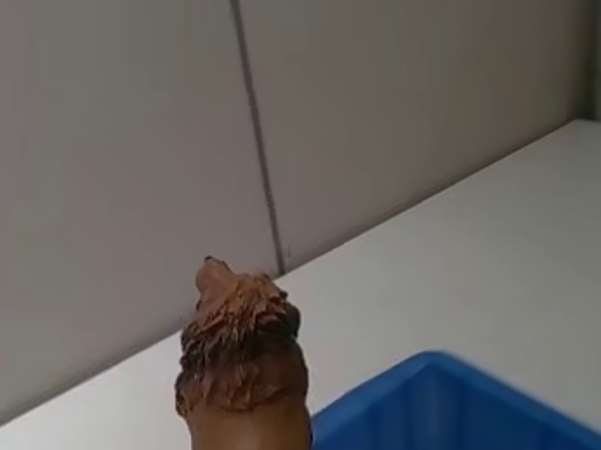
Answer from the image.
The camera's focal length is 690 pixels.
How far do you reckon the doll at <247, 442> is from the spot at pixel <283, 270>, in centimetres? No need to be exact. 42 cm
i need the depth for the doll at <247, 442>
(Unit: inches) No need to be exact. 6 in
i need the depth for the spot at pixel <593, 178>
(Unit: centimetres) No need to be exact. 66 cm
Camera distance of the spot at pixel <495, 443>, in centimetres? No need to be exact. 33 cm
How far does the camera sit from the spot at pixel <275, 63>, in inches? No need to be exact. 21 in
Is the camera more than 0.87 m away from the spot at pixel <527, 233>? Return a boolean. false
